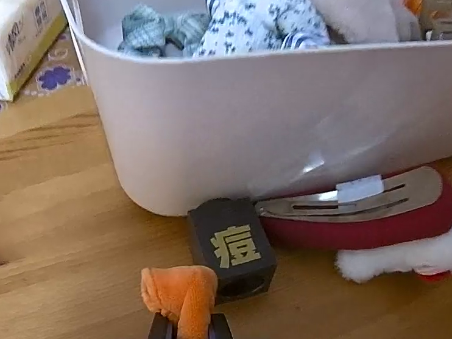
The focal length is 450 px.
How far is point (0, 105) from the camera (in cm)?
30.9
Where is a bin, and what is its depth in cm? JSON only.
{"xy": [314, 122], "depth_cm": 18.7}
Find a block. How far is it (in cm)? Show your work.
Position in the image: (233, 247)
Endpoints: (210, 201), (251, 295)
Span in pixels = √((251 - 210)² + (295 - 201)²) = 103 px
Actual span ≈ 5.1 cm
Distance = focal length × actual span / span in pixels = 450 × 5.1 / 103 = 22.3 cm
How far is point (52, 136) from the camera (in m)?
0.291
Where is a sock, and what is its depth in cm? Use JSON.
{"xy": [186, 305], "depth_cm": 12.5}
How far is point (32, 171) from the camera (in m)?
0.275
